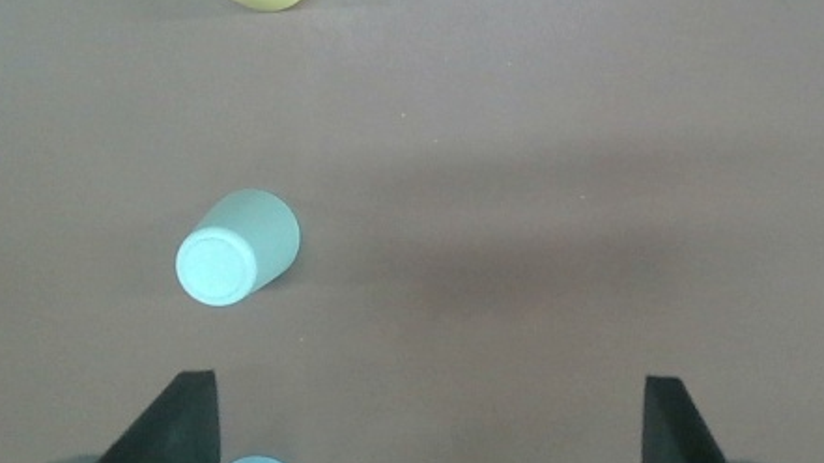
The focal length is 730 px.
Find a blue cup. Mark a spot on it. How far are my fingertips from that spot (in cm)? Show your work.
Where the fingertips would meet: at (439, 392), depth ≈ 16.4 cm
Blue cup: at (243, 243), depth ≈ 49.5 cm
Ahead = object depth − fingertip depth = 49.5 − 16.4 = 33.1 cm
Right of the fingertips ≈ -15.6 cm
Down from the fingertips ≈ 1.8 cm
Total distance = √(ahead² + right² + down²) = √(33.1² + (-15.6)² + 1.8²) = 36.6 cm
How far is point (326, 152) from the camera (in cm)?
56.8
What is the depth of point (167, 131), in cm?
56.5
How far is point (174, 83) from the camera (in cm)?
56.0
